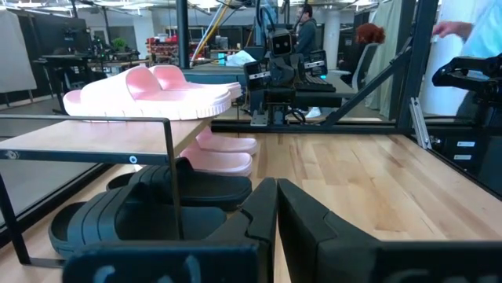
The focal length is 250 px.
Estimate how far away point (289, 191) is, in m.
0.089
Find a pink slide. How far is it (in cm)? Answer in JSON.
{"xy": [128, 94], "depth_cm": 35.6}
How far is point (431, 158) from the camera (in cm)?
58.5
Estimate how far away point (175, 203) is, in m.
0.266
